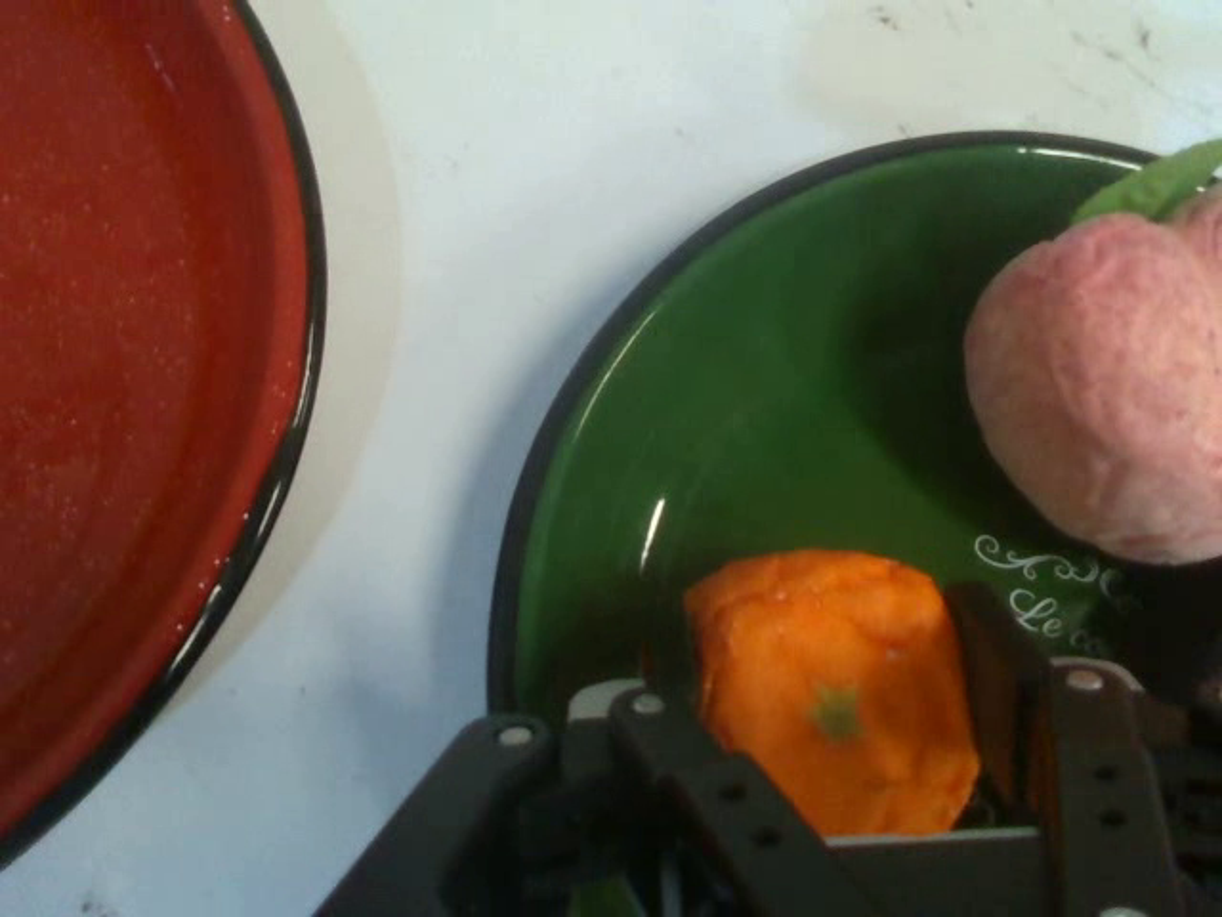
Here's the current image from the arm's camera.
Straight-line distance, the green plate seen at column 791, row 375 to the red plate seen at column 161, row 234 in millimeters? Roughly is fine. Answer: 134
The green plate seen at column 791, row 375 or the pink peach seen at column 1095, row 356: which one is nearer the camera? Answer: pink peach
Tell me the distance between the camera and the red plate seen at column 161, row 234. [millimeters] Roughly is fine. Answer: 236
